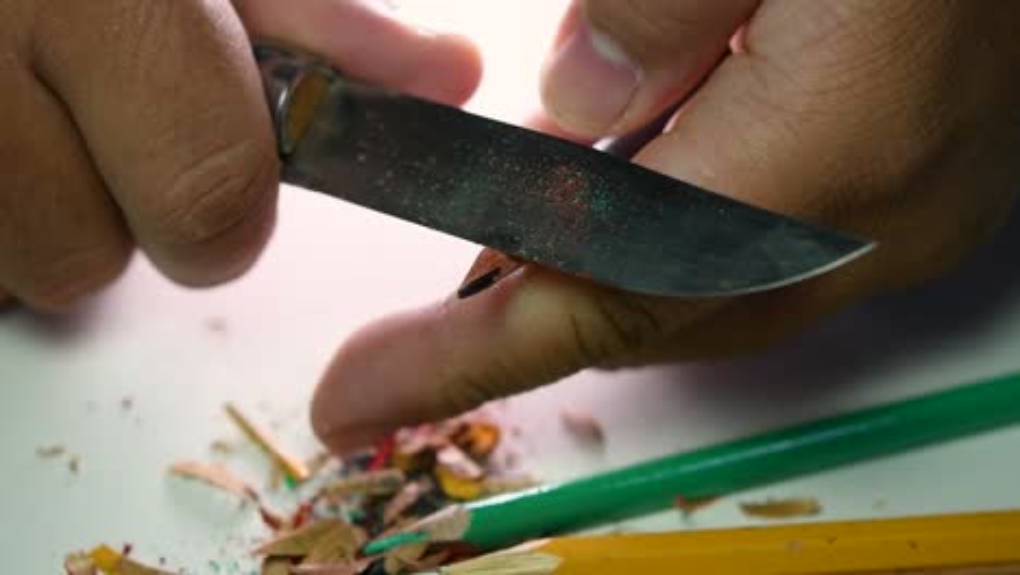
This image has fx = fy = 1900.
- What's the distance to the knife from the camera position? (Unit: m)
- Somewhere near 0.299 m.
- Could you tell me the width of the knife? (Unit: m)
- Just about 0.020 m.
